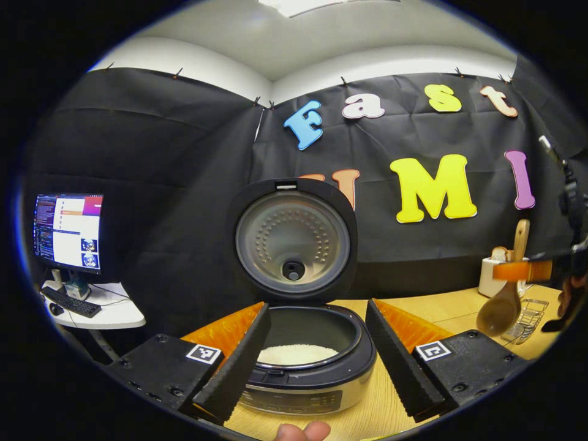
Operator: How far off is the point at (392, 142) from whoever took this picture?
Robot: Depth: 0.703 m.
Operator: Which is further off, the point at (378, 144) or the point at (478, 165)?
Robot: Farther: the point at (378, 144)
Operator: The point at (408, 337) or the point at (183, 131): which one is farther away from the camera?
Robot: The more distant is the point at (183, 131).
Operator: distance camera the point at (215, 247)
Robot: About 0.927 m.
Operator: What distance separates the point at (324, 175) from the camera?
Robot: The camera is 0.897 m from the point at (324, 175).
